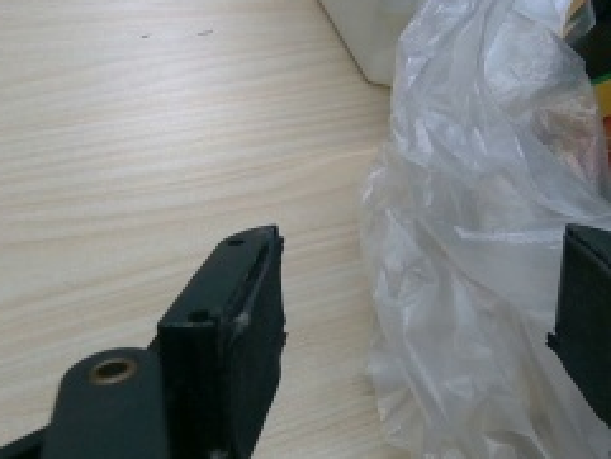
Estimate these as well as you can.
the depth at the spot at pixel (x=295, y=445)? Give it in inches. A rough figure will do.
7 in
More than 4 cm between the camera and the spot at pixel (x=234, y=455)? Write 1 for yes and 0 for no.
1
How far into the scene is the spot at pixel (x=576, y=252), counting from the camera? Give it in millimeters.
90 mm
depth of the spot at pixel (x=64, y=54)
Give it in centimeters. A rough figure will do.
30 cm
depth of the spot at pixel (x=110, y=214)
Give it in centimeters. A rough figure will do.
23 cm
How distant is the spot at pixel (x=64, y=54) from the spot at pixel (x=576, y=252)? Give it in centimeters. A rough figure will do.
29 cm
